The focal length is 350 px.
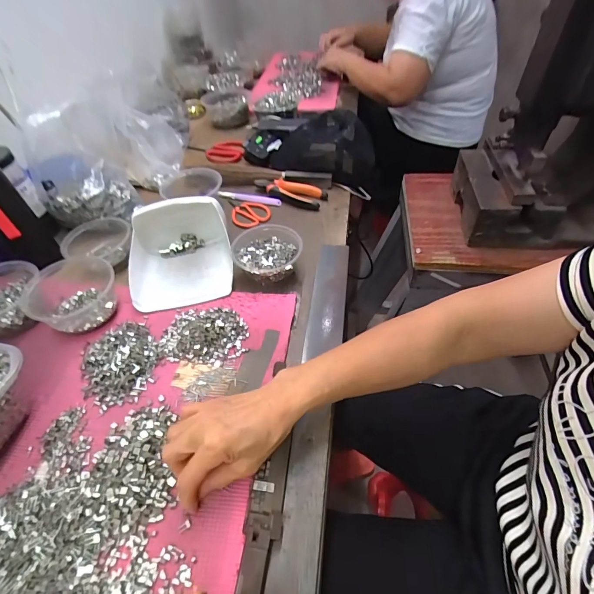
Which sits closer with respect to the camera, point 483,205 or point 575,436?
point 575,436

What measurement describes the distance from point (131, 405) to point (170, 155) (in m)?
0.609

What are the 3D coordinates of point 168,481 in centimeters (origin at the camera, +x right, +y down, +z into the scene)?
(-12.8, 18.4, 34.5)

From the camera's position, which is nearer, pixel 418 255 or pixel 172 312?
pixel 172 312

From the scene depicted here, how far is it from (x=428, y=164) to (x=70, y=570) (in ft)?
4.423

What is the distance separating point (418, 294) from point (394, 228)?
0.260 metres

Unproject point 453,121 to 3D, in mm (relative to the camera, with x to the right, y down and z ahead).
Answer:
(494, -555, 1093)

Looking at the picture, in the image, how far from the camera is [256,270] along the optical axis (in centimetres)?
49.7

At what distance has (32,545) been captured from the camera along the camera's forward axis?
0.310 m

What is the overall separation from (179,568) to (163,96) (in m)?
0.964

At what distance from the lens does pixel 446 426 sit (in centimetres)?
50.8

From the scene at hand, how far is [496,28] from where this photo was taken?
928mm

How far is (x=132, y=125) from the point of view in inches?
29.01

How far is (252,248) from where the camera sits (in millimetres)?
542

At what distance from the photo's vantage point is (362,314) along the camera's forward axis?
119.7cm

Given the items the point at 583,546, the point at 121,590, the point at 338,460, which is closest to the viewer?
the point at 583,546

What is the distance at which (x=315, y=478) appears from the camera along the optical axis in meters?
0.353

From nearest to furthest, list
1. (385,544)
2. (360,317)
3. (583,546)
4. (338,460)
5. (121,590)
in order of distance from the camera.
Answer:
1. (583,546)
2. (121,590)
3. (385,544)
4. (338,460)
5. (360,317)

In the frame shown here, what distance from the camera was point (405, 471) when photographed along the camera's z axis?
0.529 m

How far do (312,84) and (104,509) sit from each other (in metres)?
1.165

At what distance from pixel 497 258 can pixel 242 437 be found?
0.514 metres

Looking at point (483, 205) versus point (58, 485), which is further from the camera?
point (483, 205)

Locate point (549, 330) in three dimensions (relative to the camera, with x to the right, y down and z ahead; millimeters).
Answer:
(222, 30, 305)
